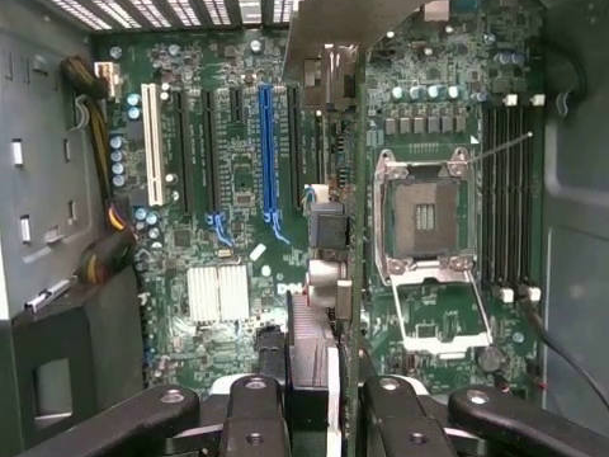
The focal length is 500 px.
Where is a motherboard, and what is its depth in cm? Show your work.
Location: (231, 163)
Edge pixels: (116, 192), (539, 192)
Apparent span = 539 - 116 = 423 px
Physical span ~ 31.7 cm
Distance from the camera = focal length * physical span / apparent span = 500 * 31.7 / 423 = 37.5 cm
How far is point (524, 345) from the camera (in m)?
0.39
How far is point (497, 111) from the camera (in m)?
0.37
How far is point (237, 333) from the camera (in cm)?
38.0
